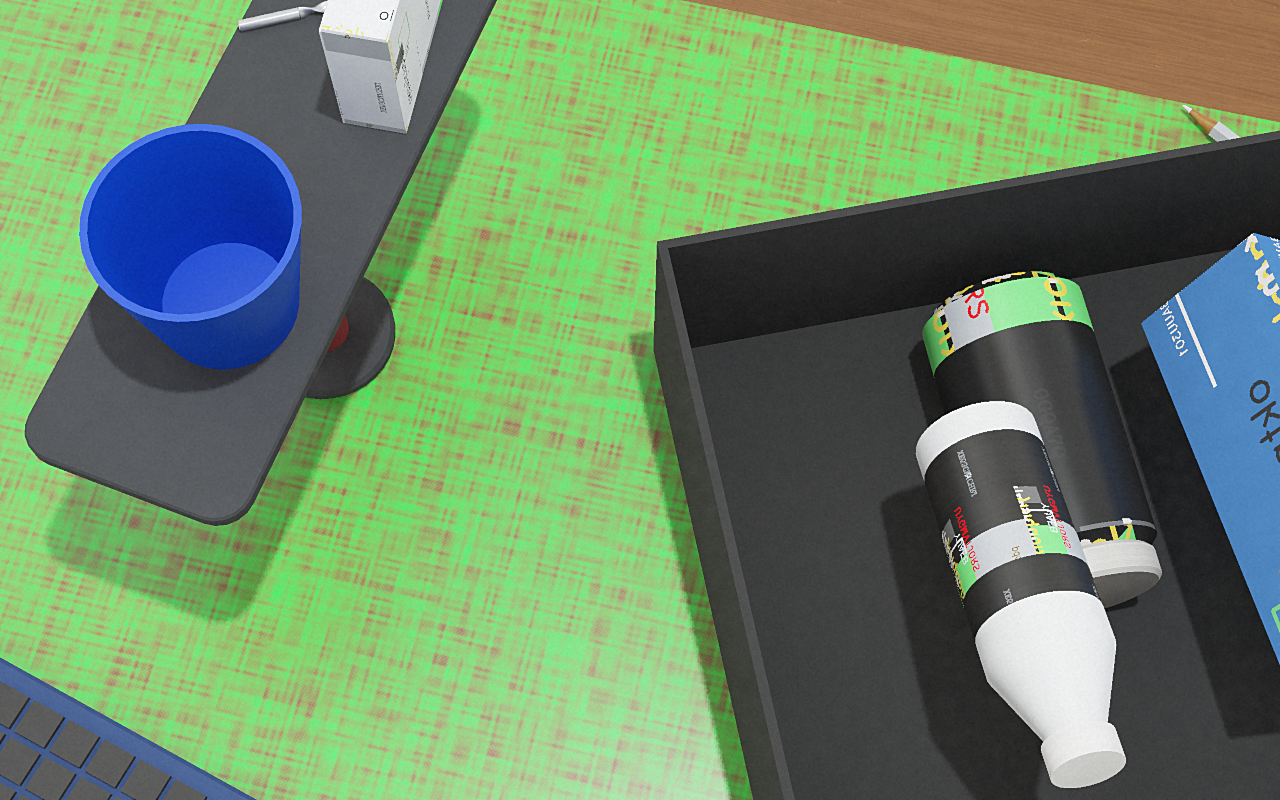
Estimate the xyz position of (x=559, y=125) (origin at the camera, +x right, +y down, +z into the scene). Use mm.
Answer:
(-42, -143, 1016)

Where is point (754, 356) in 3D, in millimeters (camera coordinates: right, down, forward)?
(56, -21, 965)

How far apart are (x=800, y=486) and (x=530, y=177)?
215mm

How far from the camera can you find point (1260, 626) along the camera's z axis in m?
0.915

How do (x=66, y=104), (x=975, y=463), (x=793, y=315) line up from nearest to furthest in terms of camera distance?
(x=975, y=463) → (x=793, y=315) → (x=66, y=104)

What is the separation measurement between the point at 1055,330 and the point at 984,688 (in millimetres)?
168

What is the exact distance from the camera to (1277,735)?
35.29 inches

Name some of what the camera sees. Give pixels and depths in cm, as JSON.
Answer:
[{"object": "cup", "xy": [199, 242], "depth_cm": 80.9}]

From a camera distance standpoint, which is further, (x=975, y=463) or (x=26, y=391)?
(x=26, y=391)

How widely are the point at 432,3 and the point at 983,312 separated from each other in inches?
11.18

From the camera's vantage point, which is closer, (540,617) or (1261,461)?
(1261,461)

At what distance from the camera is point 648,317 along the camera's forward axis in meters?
0.976

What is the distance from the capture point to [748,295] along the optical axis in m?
0.921

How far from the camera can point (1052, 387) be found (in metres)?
0.876

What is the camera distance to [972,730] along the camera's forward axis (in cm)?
89.6

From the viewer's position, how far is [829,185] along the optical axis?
3.294 feet

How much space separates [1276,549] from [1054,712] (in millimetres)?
138

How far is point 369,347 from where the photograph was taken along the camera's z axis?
96.0 cm
